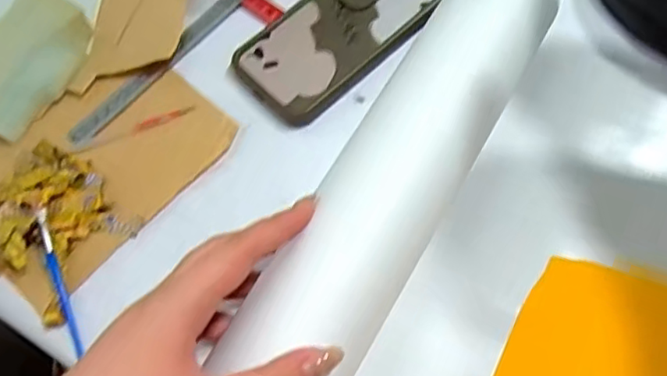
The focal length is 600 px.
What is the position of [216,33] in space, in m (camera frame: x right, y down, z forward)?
(-0.087, -0.115, 0.457)

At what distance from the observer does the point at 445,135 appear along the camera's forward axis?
327 mm

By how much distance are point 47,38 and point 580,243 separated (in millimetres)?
384

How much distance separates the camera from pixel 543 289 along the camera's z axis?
1.138 feet

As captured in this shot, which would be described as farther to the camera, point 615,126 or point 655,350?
point 615,126

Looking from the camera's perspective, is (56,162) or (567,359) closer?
(567,359)

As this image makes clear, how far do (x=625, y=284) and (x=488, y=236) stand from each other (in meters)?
0.085

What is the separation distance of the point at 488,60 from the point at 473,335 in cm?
16.1

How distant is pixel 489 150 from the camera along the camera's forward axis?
0.373 m

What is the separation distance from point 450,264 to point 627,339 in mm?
109

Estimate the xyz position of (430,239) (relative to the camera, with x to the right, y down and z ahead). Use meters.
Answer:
(0.056, 0.029, 0.342)

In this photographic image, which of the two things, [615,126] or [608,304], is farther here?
[615,126]

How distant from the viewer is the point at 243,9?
0.463 metres

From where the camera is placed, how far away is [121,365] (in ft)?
0.871

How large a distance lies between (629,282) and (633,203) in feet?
0.166

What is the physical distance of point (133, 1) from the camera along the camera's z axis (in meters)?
0.455

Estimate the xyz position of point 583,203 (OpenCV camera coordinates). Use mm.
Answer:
(158, 10, 368)

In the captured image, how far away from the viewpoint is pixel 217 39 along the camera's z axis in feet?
1.487

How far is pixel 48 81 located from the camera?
0.445 metres

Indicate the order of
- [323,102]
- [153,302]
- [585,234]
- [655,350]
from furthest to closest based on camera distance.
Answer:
[323,102] > [585,234] > [655,350] > [153,302]

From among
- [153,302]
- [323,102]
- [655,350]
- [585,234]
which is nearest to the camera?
[153,302]

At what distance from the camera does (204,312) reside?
0.287m

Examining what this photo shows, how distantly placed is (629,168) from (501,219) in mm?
93
